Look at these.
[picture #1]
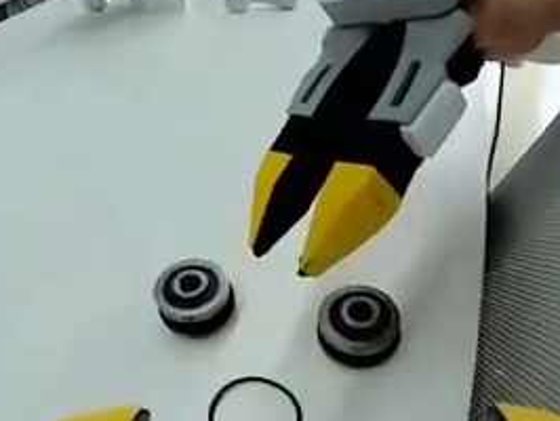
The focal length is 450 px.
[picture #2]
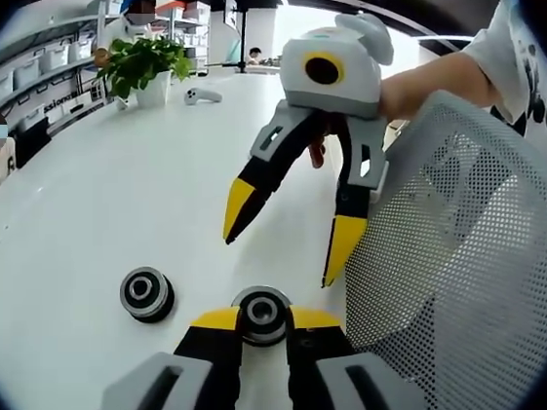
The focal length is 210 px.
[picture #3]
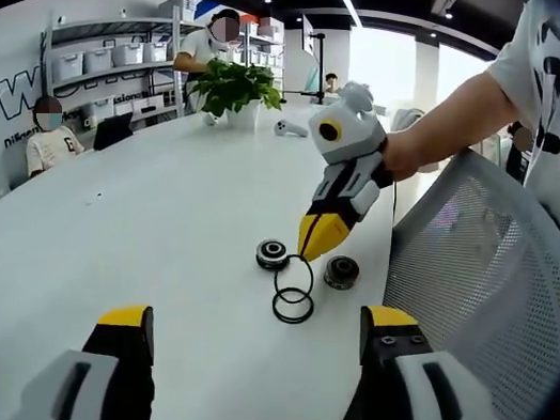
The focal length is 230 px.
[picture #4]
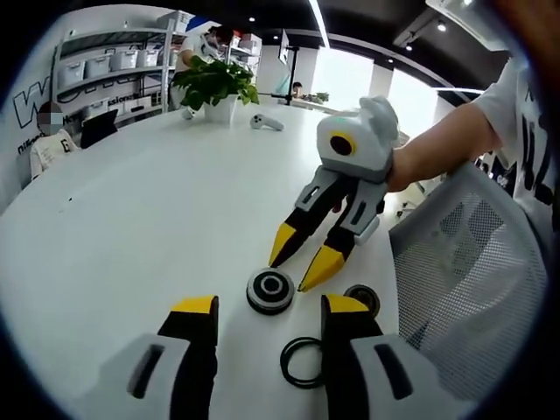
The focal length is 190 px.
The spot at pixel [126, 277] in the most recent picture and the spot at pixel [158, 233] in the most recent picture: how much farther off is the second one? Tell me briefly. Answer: Looks like 5.8 centimeters.
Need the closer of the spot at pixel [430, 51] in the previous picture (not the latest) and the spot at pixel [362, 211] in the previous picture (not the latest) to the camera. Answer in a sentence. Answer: The spot at pixel [362, 211] in the previous picture (not the latest) is in front.
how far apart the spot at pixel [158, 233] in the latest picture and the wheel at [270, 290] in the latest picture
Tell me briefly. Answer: Estimated: 15.8 centimeters.
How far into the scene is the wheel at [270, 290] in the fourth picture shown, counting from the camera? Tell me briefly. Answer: Depth: 14.8 centimeters.
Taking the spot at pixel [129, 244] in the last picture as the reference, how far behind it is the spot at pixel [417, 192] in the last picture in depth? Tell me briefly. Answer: About 231.8 centimeters.
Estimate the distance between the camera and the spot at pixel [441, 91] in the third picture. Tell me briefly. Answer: Close to 354.4 centimeters.
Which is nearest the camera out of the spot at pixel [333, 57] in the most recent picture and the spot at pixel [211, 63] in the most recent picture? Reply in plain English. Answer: The spot at pixel [211, 63] in the most recent picture, I think.
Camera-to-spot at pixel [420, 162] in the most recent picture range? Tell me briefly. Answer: 19.7 centimeters or so.
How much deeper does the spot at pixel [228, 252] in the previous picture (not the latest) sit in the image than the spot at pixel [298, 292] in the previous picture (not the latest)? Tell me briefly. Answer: Roughly 4.9 centimeters.
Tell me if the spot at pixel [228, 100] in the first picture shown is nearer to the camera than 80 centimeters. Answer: yep
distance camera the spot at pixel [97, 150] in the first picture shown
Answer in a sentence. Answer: I'd say 38.8 centimeters.
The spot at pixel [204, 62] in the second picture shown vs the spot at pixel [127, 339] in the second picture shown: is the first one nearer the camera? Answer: nope
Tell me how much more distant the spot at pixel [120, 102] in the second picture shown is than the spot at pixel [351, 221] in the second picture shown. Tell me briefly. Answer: Something like 48.9 centimeters.
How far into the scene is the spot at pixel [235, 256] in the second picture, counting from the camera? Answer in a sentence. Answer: The camera is 17.5 centimeters from the spot at pixel [235, 256] in the second picture.
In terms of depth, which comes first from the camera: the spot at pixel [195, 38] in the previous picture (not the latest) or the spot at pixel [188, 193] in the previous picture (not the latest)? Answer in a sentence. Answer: The spot at pixel [188, 193] in the previous picture (not the latest) is the nearer one.
